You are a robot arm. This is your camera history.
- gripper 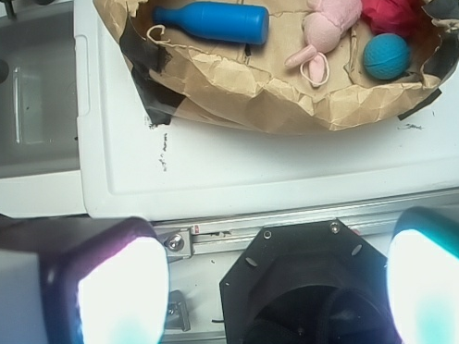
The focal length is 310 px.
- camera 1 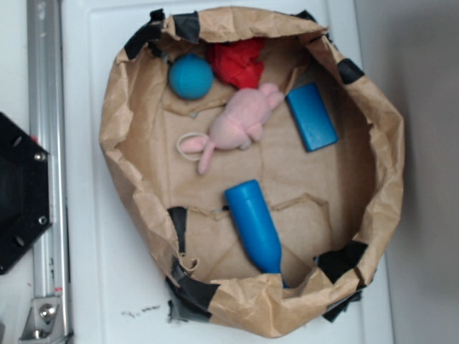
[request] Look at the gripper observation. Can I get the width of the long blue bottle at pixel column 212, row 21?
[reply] approximately 34 mm
